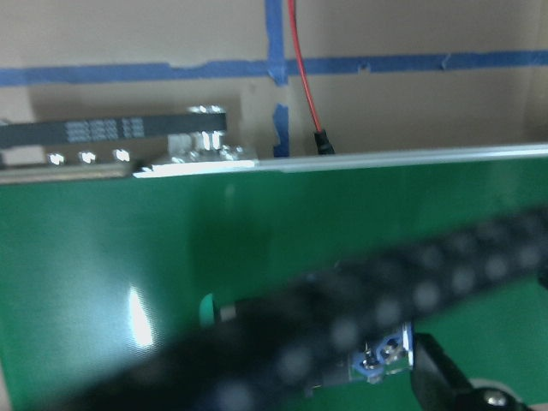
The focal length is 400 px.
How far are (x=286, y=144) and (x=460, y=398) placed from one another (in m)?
0.172

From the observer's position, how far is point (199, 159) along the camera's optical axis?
0.614 ft

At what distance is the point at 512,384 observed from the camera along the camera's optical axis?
0.227 m

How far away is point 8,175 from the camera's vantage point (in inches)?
6.69

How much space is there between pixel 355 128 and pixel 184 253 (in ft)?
0.437

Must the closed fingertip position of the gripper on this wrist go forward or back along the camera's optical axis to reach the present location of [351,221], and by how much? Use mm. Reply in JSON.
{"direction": "forward", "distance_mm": 30}

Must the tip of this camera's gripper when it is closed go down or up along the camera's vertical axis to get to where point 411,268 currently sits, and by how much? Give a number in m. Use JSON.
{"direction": "up", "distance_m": 0.035}

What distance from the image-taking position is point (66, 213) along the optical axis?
17.5 centimetres

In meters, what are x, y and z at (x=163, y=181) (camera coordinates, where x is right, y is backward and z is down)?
(-0.050, -0.176, -0.012)

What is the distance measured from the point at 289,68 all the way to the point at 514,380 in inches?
8.76

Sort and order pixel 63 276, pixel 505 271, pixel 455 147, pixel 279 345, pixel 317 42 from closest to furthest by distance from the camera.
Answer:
pixel 279 345, pixel 505 271, pixel 63 276, pixel 317 42, pixel 455 147

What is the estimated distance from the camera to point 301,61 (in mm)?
236

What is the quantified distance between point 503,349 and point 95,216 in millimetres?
224

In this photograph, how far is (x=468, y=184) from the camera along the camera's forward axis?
19.0 cm

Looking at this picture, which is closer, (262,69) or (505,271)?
(505,271)

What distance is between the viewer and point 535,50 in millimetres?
248

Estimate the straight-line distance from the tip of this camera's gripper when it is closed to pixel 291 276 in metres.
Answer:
0.042

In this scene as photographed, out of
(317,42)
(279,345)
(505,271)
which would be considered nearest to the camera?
(279,345)

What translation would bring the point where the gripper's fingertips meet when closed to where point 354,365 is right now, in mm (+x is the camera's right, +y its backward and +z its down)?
(17, 9, 3)

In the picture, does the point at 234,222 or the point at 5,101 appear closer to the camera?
the point at 234,222

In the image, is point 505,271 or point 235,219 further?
point 235,219

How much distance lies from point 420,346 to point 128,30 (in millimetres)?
216

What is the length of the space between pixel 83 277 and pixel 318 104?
0.161 metres

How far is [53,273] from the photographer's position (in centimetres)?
18.2

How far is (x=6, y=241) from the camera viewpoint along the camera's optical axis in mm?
176

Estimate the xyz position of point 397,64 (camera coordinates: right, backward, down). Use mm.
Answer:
(74, -242, -87)

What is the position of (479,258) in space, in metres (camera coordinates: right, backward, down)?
(0.074, -0.146, 0.019)
